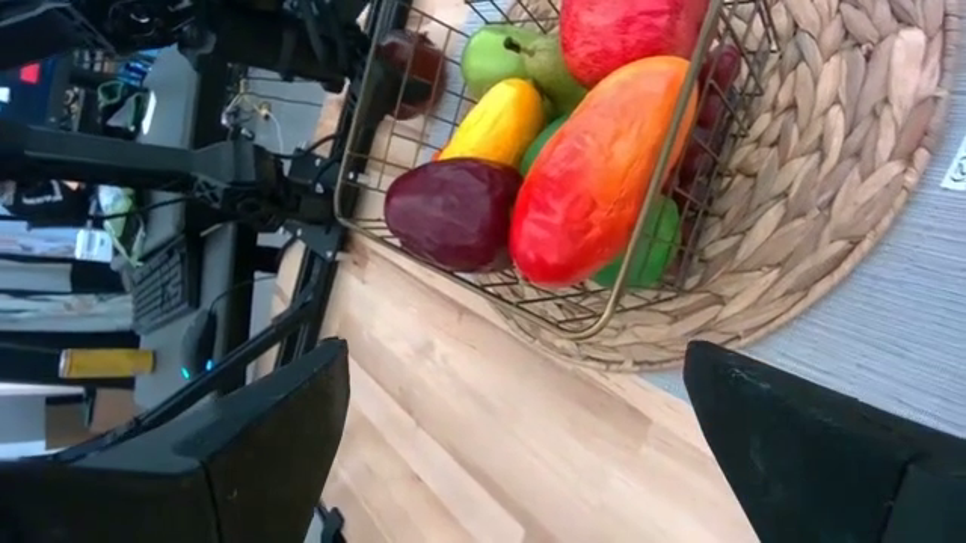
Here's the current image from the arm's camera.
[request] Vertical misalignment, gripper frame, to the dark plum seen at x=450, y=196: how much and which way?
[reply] Up 0.3 cm.
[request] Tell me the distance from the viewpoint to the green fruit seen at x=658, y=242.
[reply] 25.4 cm.
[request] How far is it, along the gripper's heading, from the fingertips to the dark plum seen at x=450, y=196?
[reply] 16.8 cm.
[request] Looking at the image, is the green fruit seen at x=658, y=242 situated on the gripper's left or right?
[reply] Right.
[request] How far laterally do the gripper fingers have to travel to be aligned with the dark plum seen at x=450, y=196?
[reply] Left 2.6 cm.
